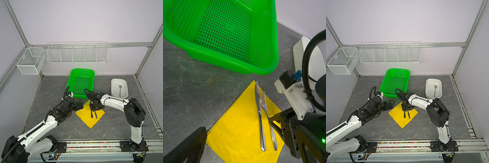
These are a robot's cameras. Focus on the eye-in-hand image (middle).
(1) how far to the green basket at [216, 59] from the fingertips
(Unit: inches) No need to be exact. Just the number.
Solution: 5
